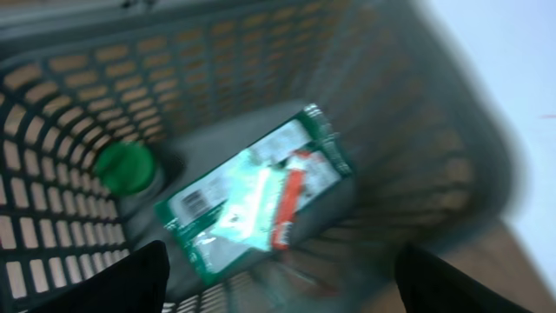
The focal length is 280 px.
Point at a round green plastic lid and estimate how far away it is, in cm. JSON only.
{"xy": [124, 169], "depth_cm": 35.0}
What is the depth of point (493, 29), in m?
0.530
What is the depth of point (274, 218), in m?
0.418
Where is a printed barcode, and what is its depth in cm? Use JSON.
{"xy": [195, 204], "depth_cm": 41.8}
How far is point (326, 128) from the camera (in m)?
0.495
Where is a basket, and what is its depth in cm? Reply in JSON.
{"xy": [145, 76], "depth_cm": 30.4}
